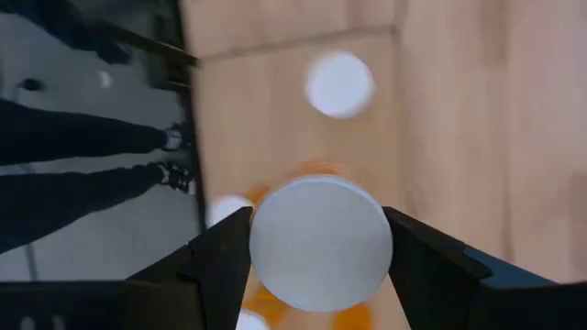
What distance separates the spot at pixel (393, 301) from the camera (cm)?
28.0 centimeters
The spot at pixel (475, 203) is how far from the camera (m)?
0.288 meters
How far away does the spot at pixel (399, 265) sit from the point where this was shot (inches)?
3.5 inches
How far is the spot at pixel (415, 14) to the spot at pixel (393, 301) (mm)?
274 millimeters
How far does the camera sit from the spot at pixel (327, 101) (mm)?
208 millimeters
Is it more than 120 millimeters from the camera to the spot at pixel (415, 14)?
yes
